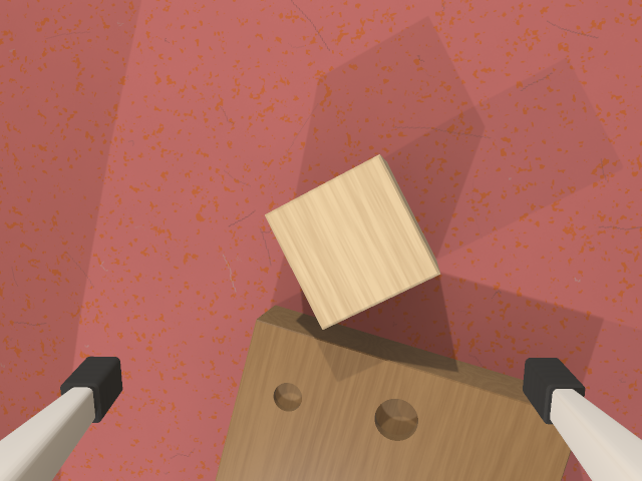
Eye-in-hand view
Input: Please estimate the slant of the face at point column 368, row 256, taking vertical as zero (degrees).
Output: 90
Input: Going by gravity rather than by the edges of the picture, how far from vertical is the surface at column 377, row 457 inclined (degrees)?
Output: 90
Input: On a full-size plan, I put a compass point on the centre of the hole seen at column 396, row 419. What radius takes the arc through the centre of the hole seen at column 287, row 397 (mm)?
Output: 46
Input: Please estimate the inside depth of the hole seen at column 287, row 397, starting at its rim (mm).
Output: 4
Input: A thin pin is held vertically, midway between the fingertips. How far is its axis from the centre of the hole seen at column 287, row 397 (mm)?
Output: 52
